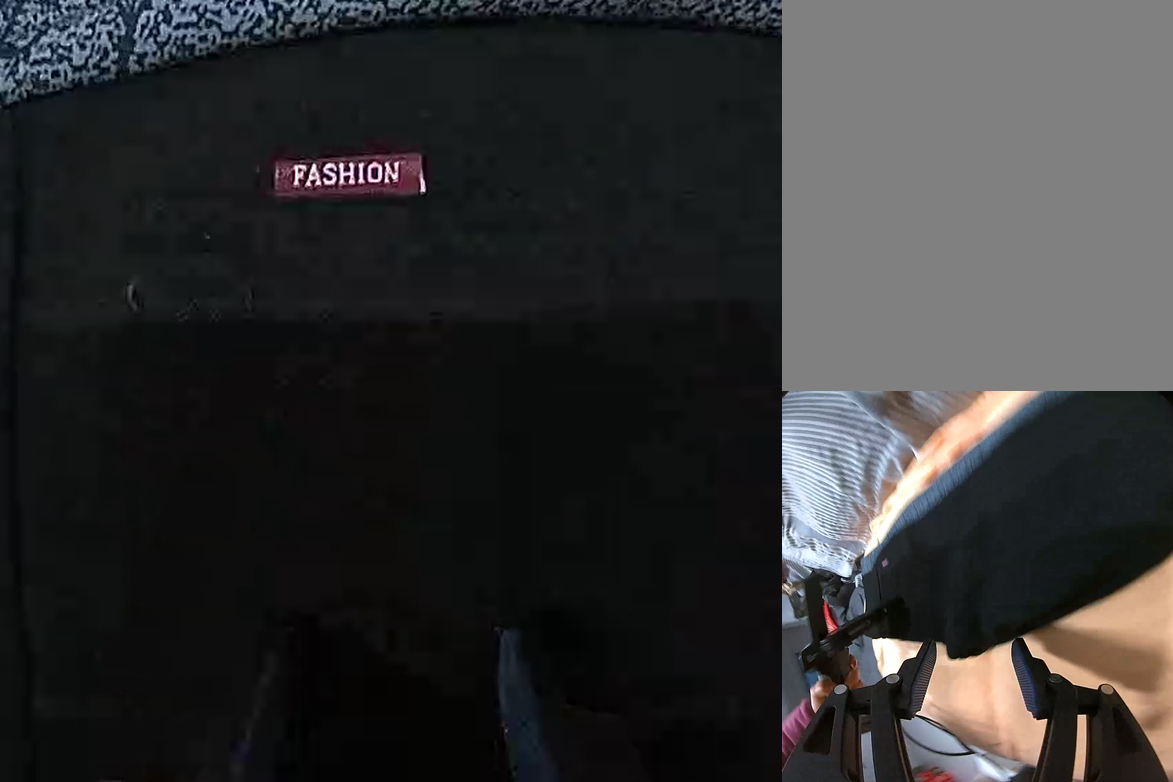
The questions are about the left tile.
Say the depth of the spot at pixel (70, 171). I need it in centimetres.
16.0 cm

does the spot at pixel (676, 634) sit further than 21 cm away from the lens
No

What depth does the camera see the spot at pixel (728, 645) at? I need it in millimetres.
131 mm

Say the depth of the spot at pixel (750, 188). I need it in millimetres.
155 mm

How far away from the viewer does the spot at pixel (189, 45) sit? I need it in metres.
0.163 m

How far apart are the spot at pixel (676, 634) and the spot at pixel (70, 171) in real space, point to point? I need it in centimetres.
14.4 cm

